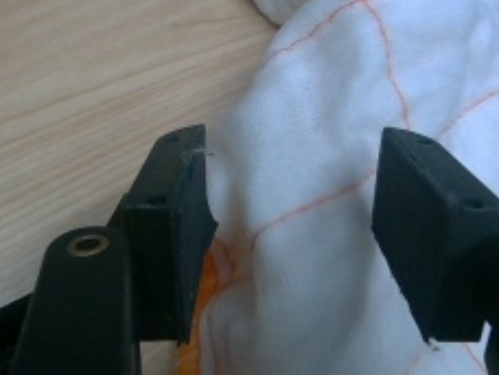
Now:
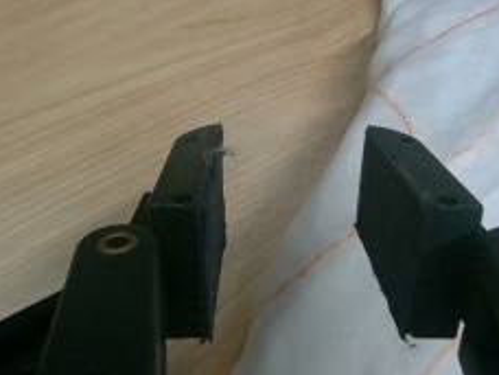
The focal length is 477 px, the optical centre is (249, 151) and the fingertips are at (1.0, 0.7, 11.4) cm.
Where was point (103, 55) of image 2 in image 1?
[80, 58]
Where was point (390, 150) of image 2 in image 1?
[410, 151]
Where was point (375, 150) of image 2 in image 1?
[393, 151]
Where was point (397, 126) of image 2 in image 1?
[405, 127]
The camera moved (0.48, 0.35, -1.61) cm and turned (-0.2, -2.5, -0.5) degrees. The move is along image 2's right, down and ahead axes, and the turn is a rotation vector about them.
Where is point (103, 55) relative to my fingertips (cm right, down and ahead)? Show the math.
Same point in image 1: (80, 58)
Lens distortion: small
Corrected for the turn = (80, 58) rotated by (0.2, 2.5, 0.5) degrees = (104, 56)
Shift in x = 104 - 103 = 1 px, too small to triangulate
Estimated depth ≈ 18.4 cm
Right of the camera = (x - centre x) · depth / focal length = (103 - 249) · 18.4 / 477 = -5.6 cm
Down from the camera = (y - centre y) · depth / focal length = (55 - 151) · 18.4 / 477 = -3.7 cm
Offset = (right, down, depth) - fingertips = (-5.6, -3.7, 18.4) - (1.0, 0.7, 11.4) = (-6.6, -4.4, 7.0) cm
If I closed now, would that point be between the fingertips? no
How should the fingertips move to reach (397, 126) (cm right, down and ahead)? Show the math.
Same point in image 1: (405, 127)
Lens distortion: small
Corrected for the turn = (405, 127) rotated by (0.2, 2.5, 0.5) degrees = (429, 126)
Shift in x = 429 - 397 = 32 px
Pixels from centre = 429 - 249 = 180 px
Depth = (focal length · move right - pixels from centre · move ahead) / shift = (477 · 0.48 - 180 · (-1.61)) / 32 = (228.96 - (-289.8)) / 32 = 518.76 / 32 = 16.2 cm
Right of the camera = (x - centre x) · depth / focal length = (397 - 249) · 16.2 / 477 = 5.0 cm
Down from the camera = (y - centre y) · depth / focal length = (126 - 151) · 16.2 / 477 = -0.8 cm
Offset = (right, down, depth) - fingertips = (5.0, -0.8, 16.2) - (1.0, 0.7, 11.4) = (4.0, -1.5, 4.8) cm
If I closed now, would that point be between the fingertips? no
